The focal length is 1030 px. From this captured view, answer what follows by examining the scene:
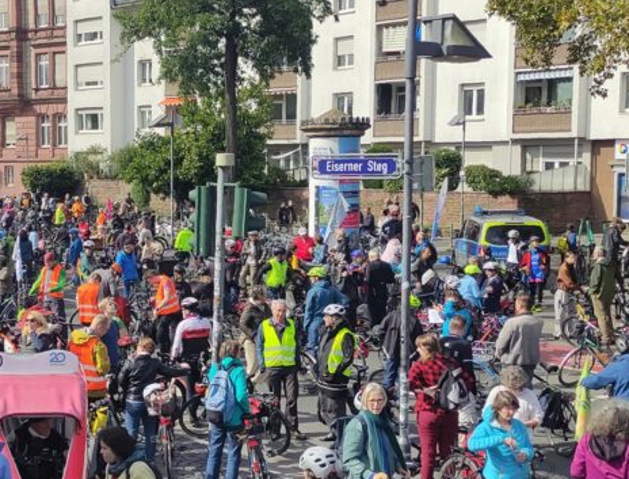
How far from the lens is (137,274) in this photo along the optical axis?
2086cm

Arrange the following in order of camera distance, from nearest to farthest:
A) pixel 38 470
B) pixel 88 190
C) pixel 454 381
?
pixel 38 470 < pixel 454 381 < pixel 88 190

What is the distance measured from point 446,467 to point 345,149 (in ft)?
59.6

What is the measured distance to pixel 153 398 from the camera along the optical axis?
35.2 feet

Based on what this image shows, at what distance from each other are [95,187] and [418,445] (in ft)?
133

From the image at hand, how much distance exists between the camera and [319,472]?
7.05 metres

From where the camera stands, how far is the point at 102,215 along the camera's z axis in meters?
33.9

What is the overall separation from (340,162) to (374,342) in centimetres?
620

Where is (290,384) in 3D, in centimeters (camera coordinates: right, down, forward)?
(-31, 181, 1292)

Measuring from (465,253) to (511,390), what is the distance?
16366 mm

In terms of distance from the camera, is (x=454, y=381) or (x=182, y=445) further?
(x=182, y=445)

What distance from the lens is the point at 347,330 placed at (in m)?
11.9

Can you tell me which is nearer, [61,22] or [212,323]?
[212,323]

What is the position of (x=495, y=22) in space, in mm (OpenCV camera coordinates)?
(7347, -8937, 43801)

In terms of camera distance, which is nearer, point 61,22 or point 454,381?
point 454,381

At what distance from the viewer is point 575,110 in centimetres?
4301

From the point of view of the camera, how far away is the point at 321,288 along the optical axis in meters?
14.7

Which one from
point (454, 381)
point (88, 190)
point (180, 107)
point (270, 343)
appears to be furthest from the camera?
point (88, 190)

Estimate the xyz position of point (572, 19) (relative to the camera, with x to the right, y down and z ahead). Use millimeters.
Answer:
(3984, -3433, 16775)

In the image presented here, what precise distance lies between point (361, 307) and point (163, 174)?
26.0 m

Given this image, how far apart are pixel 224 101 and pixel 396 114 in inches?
419

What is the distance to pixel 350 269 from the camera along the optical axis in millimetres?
20793

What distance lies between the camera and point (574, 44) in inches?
745
